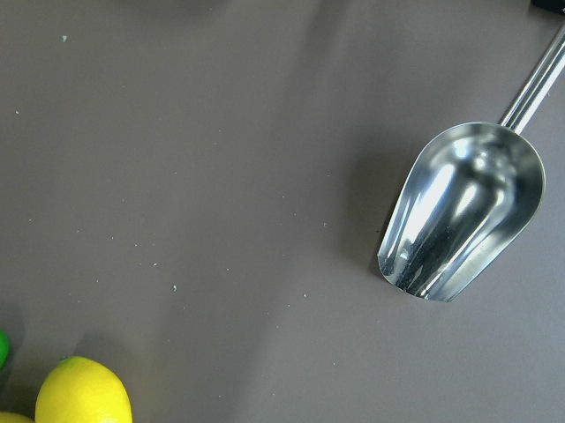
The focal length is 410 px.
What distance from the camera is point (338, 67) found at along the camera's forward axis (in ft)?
1.198

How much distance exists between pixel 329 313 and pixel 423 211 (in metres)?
0.115

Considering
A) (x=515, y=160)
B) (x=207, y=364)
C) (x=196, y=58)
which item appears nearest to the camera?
(x=515, y=160)

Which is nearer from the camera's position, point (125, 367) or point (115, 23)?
point (125, 367)

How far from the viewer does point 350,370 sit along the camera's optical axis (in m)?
0.342

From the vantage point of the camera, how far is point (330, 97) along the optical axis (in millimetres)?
363

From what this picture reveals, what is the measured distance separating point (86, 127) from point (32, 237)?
11.1 cm

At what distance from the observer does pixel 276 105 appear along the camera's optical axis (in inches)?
14.39

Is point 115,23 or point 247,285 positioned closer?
point 247,285

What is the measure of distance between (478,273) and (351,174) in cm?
12.9

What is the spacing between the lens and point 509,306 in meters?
0.339

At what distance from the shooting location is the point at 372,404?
339 millimetres

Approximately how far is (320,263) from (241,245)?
0.070 m

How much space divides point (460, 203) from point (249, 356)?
21.6 centimetres

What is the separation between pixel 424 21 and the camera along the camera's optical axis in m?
0.365

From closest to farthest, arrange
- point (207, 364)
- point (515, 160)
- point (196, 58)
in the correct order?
point (515, 160)
point (207, 364)
point (196, 58)

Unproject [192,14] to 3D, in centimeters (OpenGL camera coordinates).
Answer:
(-8.5, 18.2, -37.8)

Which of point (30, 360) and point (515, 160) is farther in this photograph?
point (30, 360)

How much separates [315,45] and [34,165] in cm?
27.9

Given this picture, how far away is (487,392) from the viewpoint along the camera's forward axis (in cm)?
33.4

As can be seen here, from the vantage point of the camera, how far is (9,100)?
38.0 cm

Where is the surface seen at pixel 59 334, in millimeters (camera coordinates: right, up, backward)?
(-197, -110, -359)

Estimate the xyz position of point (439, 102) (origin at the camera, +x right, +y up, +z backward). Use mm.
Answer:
(136, 94, -358)
